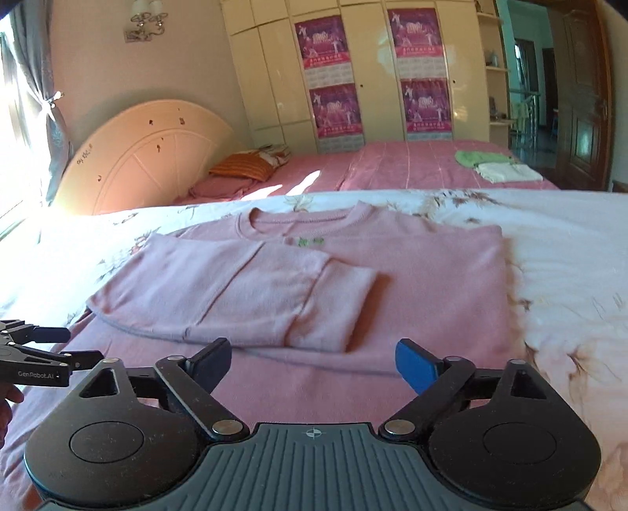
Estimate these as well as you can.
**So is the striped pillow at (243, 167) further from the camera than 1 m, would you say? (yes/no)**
Yes.

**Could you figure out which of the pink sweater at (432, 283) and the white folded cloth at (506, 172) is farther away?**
The white folded cloth.

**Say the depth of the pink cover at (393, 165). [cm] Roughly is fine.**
~131 cm.

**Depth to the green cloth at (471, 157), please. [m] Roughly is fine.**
~1.23 m.

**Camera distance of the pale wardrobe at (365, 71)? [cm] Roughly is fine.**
~187 cm.

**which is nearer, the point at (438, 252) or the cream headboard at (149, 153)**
The point at (438, 252).

